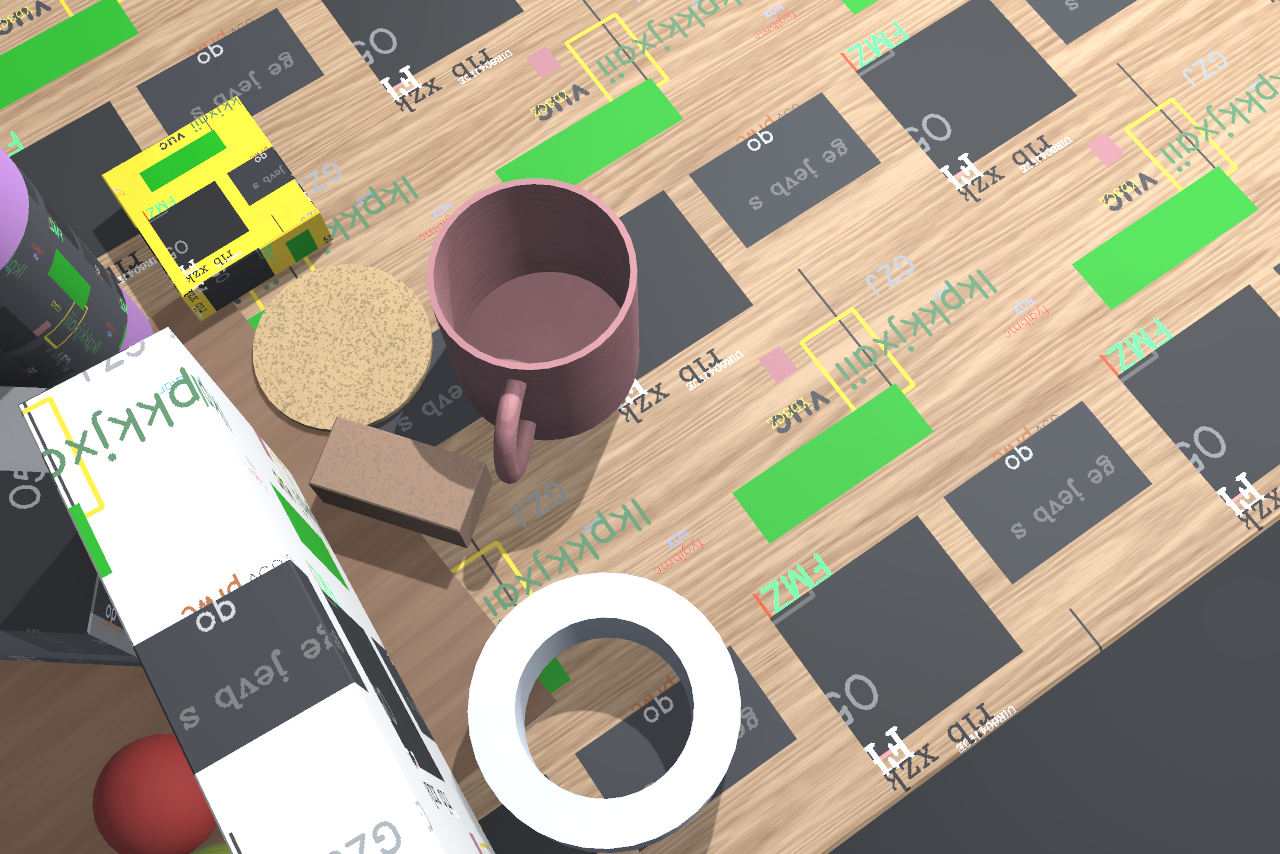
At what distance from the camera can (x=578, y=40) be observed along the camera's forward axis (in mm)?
755

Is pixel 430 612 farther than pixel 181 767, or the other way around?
pixel 430 612

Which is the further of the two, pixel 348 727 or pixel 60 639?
pixel 60 639

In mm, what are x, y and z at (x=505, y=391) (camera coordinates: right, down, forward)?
(-58, -15, 602)

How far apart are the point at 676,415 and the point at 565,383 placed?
8.9 cm

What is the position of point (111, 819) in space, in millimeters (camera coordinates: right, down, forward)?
(-218, 162, 576)

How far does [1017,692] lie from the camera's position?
64.0cm

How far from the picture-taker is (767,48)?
753mm

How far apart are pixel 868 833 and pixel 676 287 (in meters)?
0.962

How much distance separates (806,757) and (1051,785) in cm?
98.0

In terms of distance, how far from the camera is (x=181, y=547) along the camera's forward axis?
475 millimetres

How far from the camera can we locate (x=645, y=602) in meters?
0.605

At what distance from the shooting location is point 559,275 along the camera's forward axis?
2.315 feet

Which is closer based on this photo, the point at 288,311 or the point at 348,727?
the point at 348,727

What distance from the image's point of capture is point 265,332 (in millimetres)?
695

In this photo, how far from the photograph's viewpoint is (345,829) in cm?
44.5

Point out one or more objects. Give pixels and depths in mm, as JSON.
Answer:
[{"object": "coaster", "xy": [342, 347], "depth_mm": 692}, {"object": "ball", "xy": [151, 800], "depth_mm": 574}]

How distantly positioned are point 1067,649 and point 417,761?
0.310m
